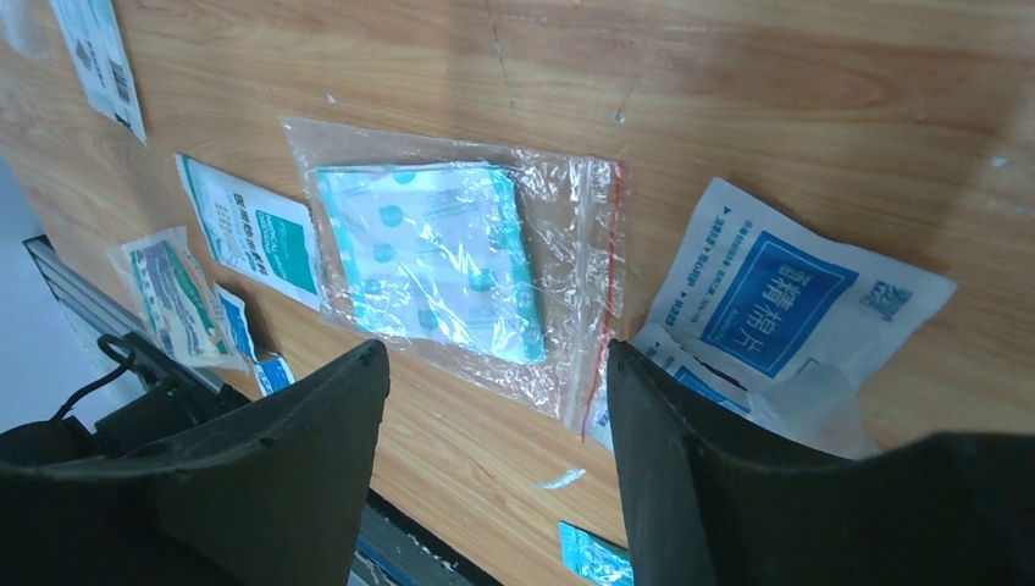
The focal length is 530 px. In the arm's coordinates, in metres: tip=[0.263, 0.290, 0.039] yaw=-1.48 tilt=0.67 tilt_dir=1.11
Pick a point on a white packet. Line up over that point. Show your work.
White packet: at (156, 265)
Going straight down, the gripper lands at: (527, 321)
Offset right in the picture ≈ -0.288 m
Offset up in the picture ≈ -0.066 m (as if seen from straight overhead; perspective puts the point's pixel above the landing spot)
Picture right, in the arm's axes = (cos(yaw), sin(yaw)) = (cos(-1.48), sin(-1.48)) = (0.091, -0.996)
Picture up, in the arm's axes = (-sin(yaw), cos(yaw)) = (0.996, 0.091)
Move = offset right × picture right + offset up × picture up = -0.288 × (0.091, -0.996) + (-0.066) × (0.996, 0.091) = (-0.092, 0.281) m
Goal = tip + move = (0.263, 0.290) + (-0.092, 0.281) = (0.171, 0.571) m
Length of the move = √((-0.092)² + 0.281²) = 0.296 m
Lined up before the move (within 0.02 m)? 0.296 ≥ 0.02, so no
